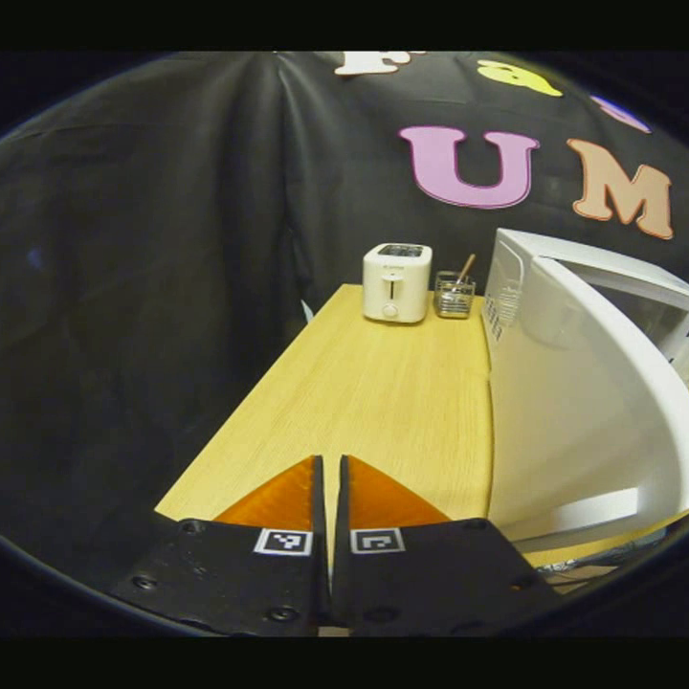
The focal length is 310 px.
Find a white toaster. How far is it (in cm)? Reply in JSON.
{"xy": [393, 261], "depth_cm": 51.6}
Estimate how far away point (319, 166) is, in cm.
60.9
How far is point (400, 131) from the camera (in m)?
0.514
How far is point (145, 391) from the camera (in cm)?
45.1
